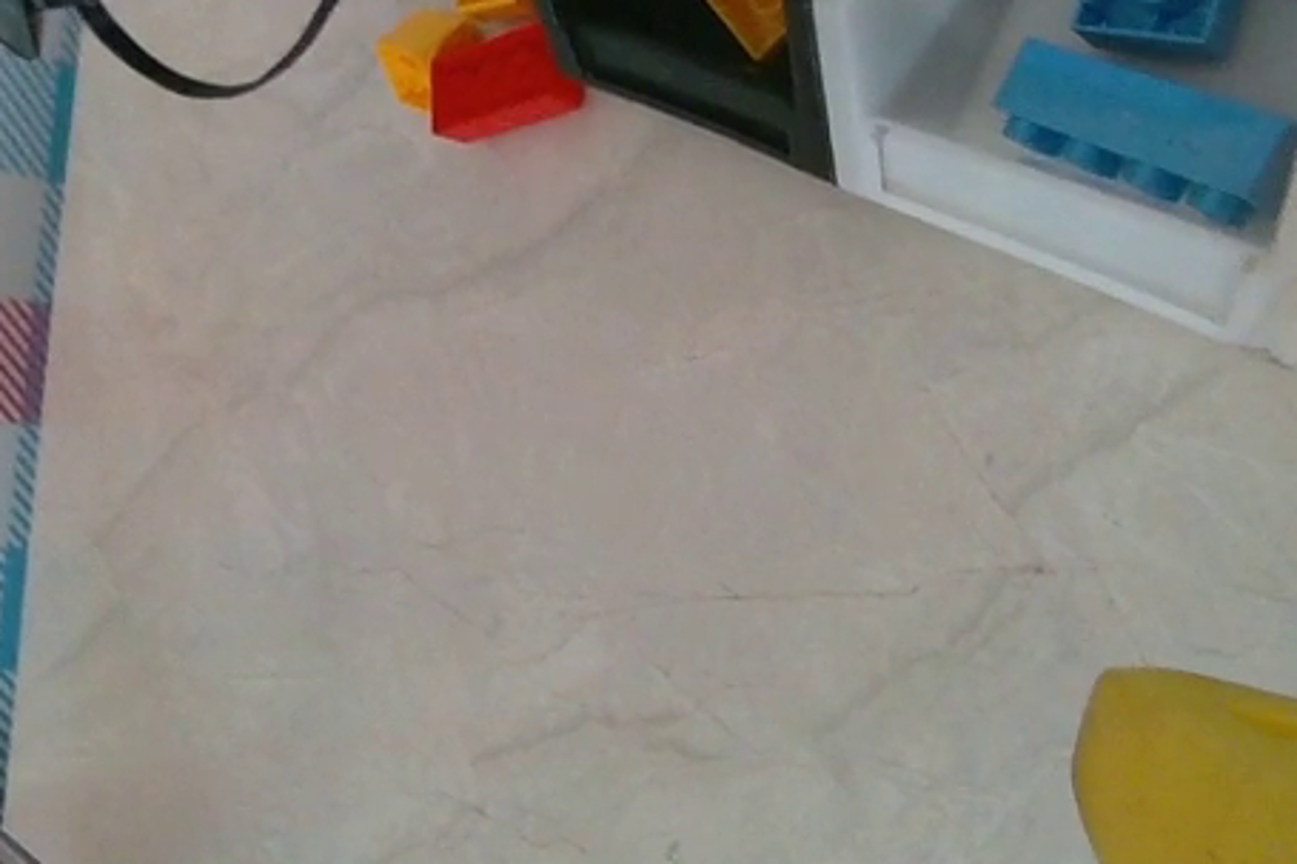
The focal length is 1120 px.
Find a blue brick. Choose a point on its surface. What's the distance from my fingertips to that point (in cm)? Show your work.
Where the fingertips would meet: pixel (514, 734), depth ≈ 9.3 cm
Blue brick: pixel (1178, 144), depth ≈ 25.5 cm
Ahead = object depth − fingertip depth = 25.5 − 9.3 = 16.2 cm
Right of the fingertips ≈ 15.5 cm
Down from the fingertips ≈ -7.4 cm
Straight-line distance = √(ahead² + right² + down²) = √(16.2² + 15.5² + (-7.4)²) = 23.6 cm
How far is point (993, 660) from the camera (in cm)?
30.7
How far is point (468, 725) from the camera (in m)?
0.44
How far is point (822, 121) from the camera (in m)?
0.30
